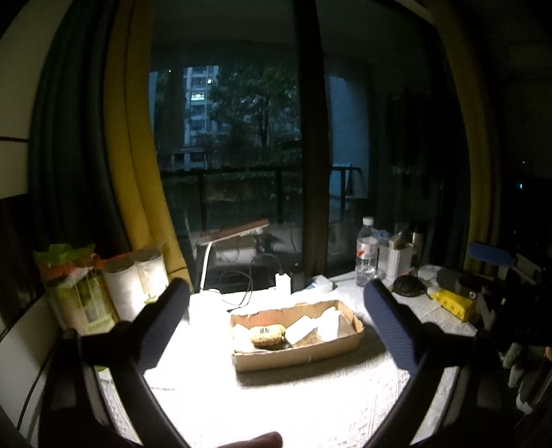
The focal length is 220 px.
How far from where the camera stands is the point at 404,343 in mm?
65

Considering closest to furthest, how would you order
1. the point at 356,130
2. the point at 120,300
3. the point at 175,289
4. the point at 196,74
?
the point at 175,289, the point at 120,300, the point at 196,74, the point at 356,130

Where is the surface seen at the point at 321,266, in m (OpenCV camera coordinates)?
(0.164, 0.152, 0.773)

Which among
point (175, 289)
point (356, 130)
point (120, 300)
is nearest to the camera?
point (175, 289)

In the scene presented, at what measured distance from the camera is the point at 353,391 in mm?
292

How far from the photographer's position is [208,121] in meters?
0.602

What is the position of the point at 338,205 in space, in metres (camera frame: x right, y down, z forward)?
(0.223, -0.065, 0.763)

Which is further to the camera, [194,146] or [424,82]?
[424,82]

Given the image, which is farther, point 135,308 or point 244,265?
point 244,265

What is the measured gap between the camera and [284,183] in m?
0.723

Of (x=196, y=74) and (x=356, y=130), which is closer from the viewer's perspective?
(x=196, y=74)

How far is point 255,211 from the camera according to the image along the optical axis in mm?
712

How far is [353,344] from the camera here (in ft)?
1.262

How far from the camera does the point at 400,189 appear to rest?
859 millimetres

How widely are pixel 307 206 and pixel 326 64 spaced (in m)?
0.535

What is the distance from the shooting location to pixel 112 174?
0.405 m

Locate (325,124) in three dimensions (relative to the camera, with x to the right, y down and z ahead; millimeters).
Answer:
(166, -332, 670)

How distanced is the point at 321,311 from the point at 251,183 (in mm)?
433

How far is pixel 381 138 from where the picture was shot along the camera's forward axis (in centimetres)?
77.5

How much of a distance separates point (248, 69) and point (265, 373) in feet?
2.756

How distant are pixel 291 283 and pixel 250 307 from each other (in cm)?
13.4

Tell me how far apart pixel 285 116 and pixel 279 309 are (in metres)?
0.591

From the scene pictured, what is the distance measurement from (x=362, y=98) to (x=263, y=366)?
0.916 metres
